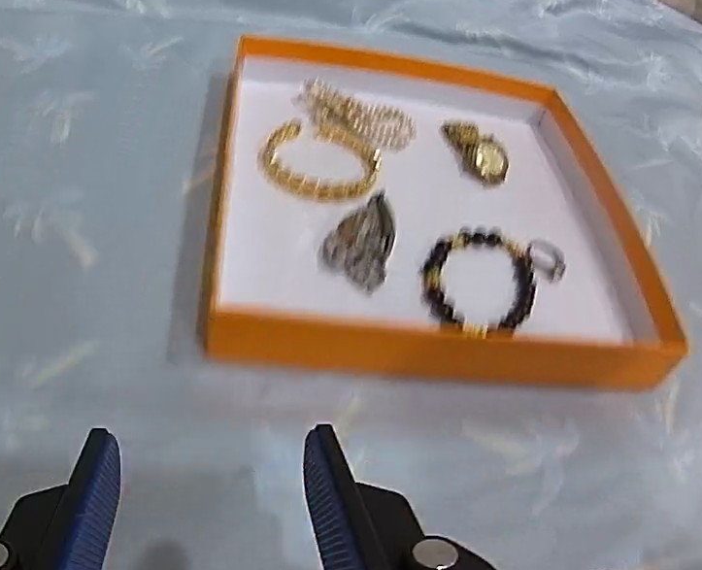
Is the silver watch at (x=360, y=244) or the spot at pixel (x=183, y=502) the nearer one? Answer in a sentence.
Comparing how far the silver watch at (x=360, y=244) and the spot at pixel (x=183, y=502) are from the camera, the nearer is the spot at pixel (x=183, y=502).

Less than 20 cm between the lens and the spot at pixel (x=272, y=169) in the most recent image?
No

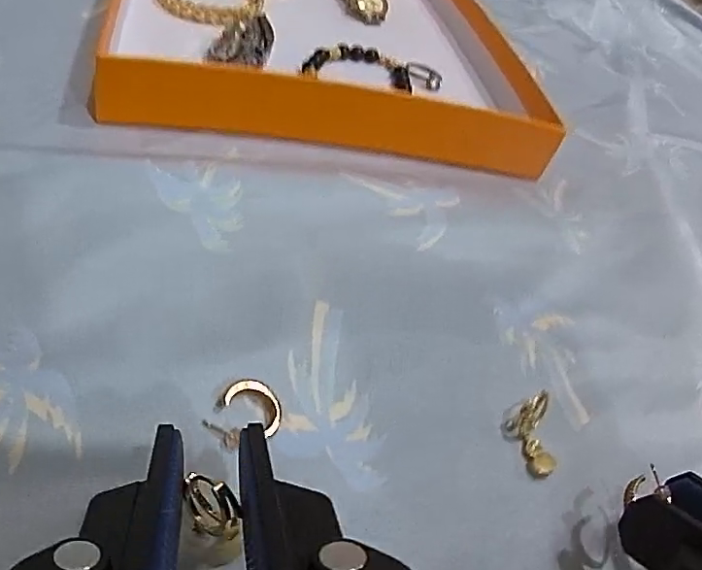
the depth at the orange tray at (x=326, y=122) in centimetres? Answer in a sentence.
Relative to the camera, the orange tray at (x=326, y=122) sits at a depth of 23.3 cm.

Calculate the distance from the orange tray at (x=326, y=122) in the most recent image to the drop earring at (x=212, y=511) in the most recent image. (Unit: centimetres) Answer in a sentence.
Taking depth into account, the orange tray at (x=326, y=122) in the most recent image and the drop earring at (x=212, y=511) in the most recent image are 15.8 cm apart.

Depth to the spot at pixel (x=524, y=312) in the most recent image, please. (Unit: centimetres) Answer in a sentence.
The camera is separated from the spot at pixel (x=524, y=312) in the most recent image by 21.7 cm.

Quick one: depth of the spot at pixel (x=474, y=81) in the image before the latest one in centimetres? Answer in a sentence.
The distance between the camera and the spot at pixel (x=474, y=81) in the image before the latest one comes out to 35.8 cm.

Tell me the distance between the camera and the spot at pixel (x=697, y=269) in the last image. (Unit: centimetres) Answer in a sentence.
In camera coordinates, the spot at pixel (x=697, y=269) in the last image has a depth of 28.3 cm.

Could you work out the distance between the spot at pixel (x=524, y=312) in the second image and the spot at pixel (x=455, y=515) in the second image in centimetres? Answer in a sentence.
The estimated distance from the spot at pixel (x=455, y=515) in the second image to the spot at pixel (x=524, y=312) in the second image is 8.6 cm.

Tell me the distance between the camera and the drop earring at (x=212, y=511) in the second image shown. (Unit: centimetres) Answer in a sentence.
The drop earring at (x=212, y=511) in the second image shown has a depth from the camera of 13.0 cm.

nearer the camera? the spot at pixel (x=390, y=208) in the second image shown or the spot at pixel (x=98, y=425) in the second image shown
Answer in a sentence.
Between the spot at pixel (x=390, y=208) in the second image shown and the spot at pixel (x=98, y=425) in the second image shown, the lens is nearest to the spot at pixel (x=98, y=425) in the second image shown.

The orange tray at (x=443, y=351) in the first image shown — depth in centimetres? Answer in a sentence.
Relative to the camera, the orange tray at (x=443, y=351) in the first image shown sits at a depth of 21.4 cm.

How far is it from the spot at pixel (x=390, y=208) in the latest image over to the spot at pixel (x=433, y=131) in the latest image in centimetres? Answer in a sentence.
The spot at pixel (x=390, y=208) in the latest image and the spot at pixel (x=433, y=131) in the latest image sit about 4.4 cm from each other.

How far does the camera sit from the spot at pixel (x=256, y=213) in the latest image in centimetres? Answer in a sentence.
Along the camera's viewing axis, the spot at pixel (x=256, y=213) in the latest image is 20.3 cm out.

